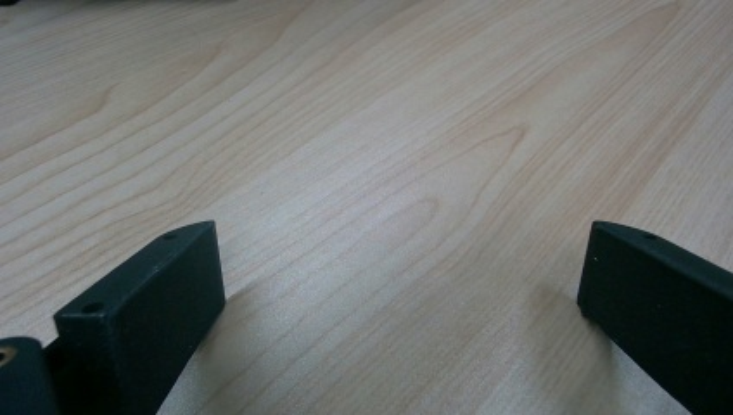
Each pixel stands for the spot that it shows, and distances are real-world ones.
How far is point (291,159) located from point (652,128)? about 13.9 centimeters
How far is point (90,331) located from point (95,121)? about 12.9 centimeters
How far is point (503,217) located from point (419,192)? about 2.8 centimeters
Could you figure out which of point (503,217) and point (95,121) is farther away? point (95,121)
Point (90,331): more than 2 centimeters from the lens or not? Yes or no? yes
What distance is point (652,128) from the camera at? about 14.5 centimeters
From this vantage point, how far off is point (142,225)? about 11.9 centimeters
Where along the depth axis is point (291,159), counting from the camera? about 13.6 centimeters
